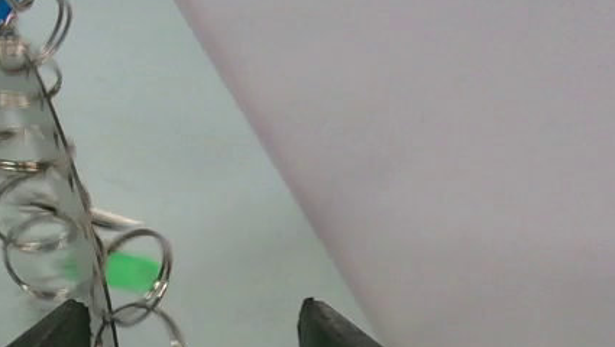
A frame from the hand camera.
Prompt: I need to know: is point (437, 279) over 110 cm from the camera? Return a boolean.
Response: False

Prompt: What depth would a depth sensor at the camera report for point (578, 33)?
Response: Roughly 54.6 cm.

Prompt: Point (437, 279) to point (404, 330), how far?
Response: Roughly 7.1 cm.

